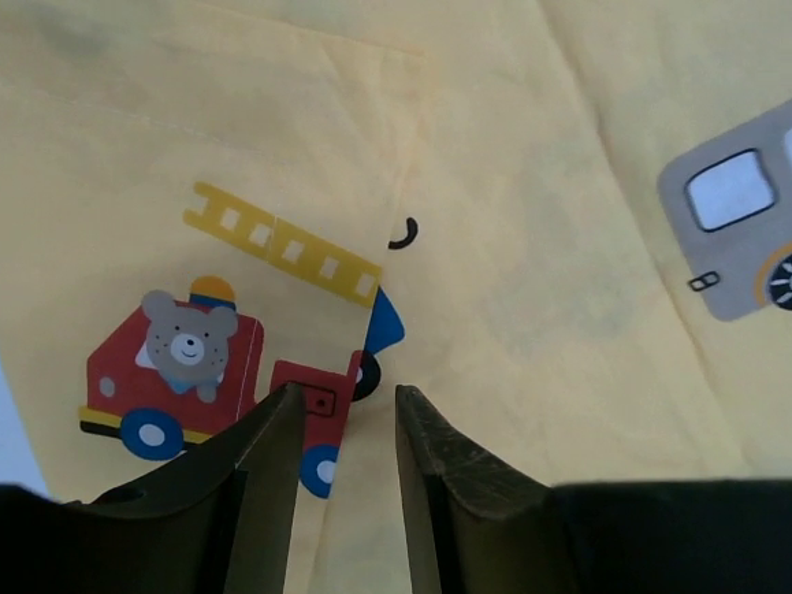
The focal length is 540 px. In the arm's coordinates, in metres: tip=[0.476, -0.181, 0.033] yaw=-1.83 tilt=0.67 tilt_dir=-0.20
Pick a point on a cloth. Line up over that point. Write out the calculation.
Cloth: pixel (111, 140)
Where the gripper would land: (347, 386)
Error right in the image ≈ -0.062 m
Error up in the image ≈ 0.068 m
Image right, in the arm's axes = (cos(yaw), sin(yaw)) = (cos(-1.83), sin(-1.83)) = (-0.256, -0.967)
Image up, in the arm's axes = (-sin(yaw), cos(yaw)) = (0.967, -0.256)
Move = error right × image right + error up × image up = -0.062 × (-0.256, -0.967) + 0.068 × (0.967, -0.256) = (0.082, 0.043) m
Goal = tip + move = (0.476, -0.181) + (0.082, 0.043) = (0.558, -0.138) m
Length of the move = √(0.082² + 0.043²) = 0.093 m
Lined up before the move (within 0.02 m)? 0.093 ≥ 0.02, so no
